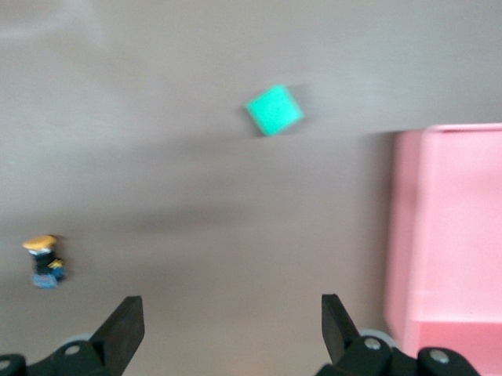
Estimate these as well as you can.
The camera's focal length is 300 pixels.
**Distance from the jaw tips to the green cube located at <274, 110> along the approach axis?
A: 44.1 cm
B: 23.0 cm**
B: 23.0 cm

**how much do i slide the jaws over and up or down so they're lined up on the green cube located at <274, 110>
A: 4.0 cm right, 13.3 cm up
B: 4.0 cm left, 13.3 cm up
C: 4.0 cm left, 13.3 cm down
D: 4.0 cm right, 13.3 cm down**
A: 4.0 cm right, 13.3 cm up

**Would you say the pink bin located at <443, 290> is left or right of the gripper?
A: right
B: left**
A: right

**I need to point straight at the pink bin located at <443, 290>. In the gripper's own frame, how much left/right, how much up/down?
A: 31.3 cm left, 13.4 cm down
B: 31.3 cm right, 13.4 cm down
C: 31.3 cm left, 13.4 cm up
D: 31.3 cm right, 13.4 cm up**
B: 31.3 cm right, 13.4 cm down

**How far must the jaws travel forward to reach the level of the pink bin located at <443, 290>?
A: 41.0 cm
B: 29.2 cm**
B: 29.2 cm

